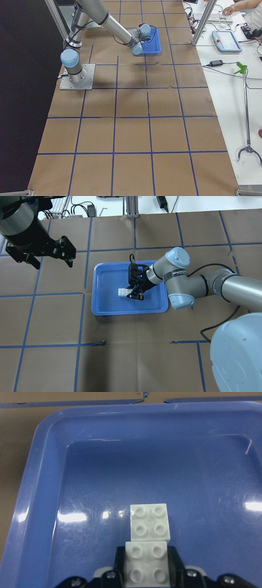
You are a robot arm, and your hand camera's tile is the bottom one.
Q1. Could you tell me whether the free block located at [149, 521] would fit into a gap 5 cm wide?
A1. Yes.

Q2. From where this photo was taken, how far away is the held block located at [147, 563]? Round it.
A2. 14 cm.

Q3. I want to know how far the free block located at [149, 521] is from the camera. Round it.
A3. 16 cm.

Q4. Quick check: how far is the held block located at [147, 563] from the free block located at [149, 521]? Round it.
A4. 3 cm.

